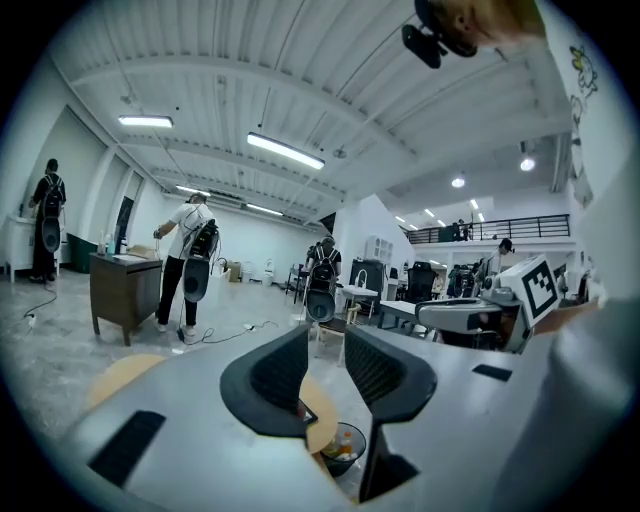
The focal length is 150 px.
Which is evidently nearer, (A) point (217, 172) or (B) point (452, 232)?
(A) point (217, 172)

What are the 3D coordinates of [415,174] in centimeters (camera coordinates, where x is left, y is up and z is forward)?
(-137.2, 120.9, 192.2)

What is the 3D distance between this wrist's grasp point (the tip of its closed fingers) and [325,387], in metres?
1.490

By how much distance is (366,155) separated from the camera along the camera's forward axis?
213.3 cm

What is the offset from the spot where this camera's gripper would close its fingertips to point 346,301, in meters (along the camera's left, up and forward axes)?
(-0.435, -0.917, 2.863)

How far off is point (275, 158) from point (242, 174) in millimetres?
1284

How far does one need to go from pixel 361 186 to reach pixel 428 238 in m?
5.774

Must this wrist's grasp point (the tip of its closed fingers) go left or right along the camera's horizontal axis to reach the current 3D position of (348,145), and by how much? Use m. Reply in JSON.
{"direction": "right", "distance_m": 0.354}

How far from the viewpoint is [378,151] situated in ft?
6.481

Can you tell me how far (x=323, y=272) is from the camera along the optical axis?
188.3 centimetres

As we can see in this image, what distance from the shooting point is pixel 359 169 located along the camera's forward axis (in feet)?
8.288

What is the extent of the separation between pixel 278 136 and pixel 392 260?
15.416ft

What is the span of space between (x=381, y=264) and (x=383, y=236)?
217.2 centimetres

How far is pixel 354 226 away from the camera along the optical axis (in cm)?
321.9

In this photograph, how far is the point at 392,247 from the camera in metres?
4.723

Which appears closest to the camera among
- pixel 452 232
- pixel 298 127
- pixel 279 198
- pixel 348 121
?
pixel 348 121

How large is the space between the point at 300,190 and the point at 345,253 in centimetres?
190.8

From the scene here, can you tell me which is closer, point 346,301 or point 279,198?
point 346,301

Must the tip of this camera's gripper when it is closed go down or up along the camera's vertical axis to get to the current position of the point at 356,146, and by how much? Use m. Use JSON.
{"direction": "up", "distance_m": 1.703}

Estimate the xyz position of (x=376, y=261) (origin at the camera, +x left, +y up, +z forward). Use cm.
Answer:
(-101.0, -14.5, 284.8)

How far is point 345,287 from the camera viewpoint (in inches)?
96.26

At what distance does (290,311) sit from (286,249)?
316.3cm

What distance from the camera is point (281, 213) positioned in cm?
500.9

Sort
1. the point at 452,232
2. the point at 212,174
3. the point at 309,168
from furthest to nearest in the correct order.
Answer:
the point at 452,232 > the point at 212,174 > the point at 309,168

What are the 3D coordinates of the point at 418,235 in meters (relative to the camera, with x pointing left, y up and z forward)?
(-4.854, 0.966, 7.045)

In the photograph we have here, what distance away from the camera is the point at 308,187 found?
315.5 centimetres

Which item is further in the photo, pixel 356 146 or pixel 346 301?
pixel 346 301
